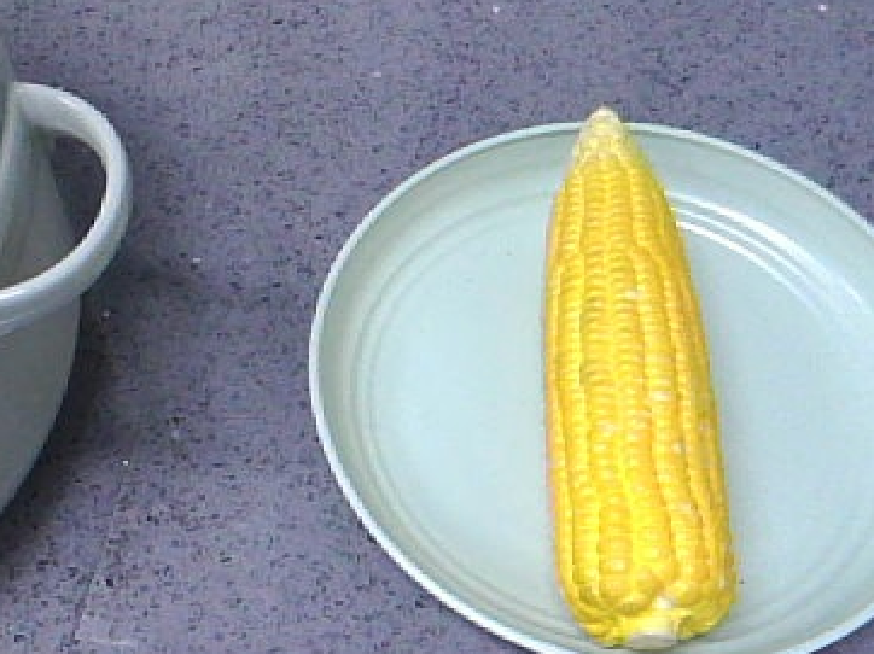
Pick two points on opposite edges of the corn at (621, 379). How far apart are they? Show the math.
Real size ≈ 4.5 cm
Edges: (547, 389), (707, 369)
Size in the image = √((707 - 547)² + (389 - 369)²) = 161 px
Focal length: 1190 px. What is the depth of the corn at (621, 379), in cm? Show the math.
Distance from the camera = focal length × real size / size in the image = 1190 × 4.5 / 161 = 33.3 cm
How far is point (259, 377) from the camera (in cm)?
40.9
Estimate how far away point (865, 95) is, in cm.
46.0
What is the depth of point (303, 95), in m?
0.471
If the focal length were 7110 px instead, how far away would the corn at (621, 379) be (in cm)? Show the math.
Distance from the camera = focal length × real size / size in the image = 7110 × 4.5 / 161 = 198.7 cm
